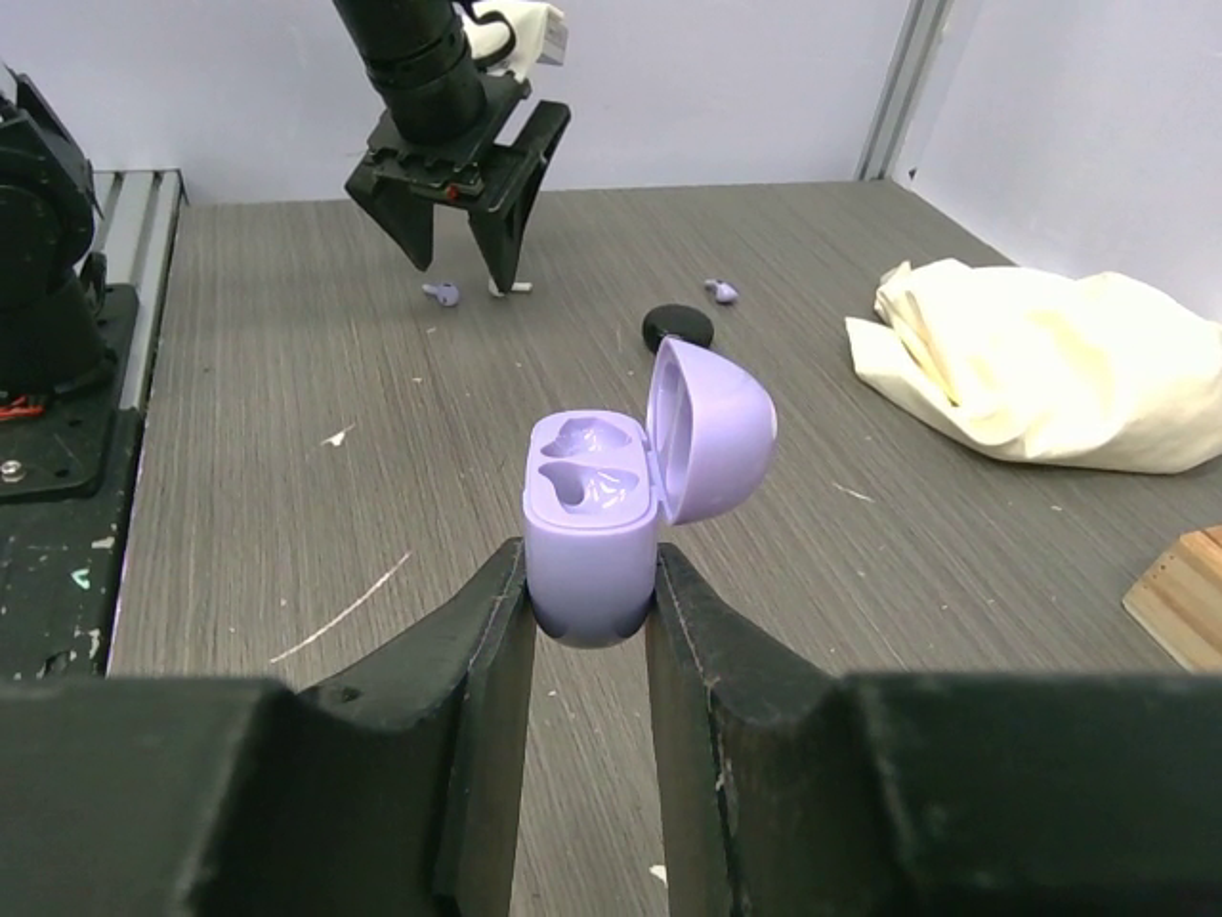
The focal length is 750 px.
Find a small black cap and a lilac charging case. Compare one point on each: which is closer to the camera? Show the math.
Small black cap: at (684, 323), depth ≈ 50.7 cm
Lilac charging case: at (604, 478), depth ≈ 12.0 cm
Comparison: 12.0 < 50.7
Closer: lilac charging case
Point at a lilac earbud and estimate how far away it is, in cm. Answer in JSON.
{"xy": [447, 297], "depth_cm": 52.7}
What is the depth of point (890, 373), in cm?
48.9
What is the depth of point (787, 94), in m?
0.767
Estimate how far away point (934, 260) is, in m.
0.669
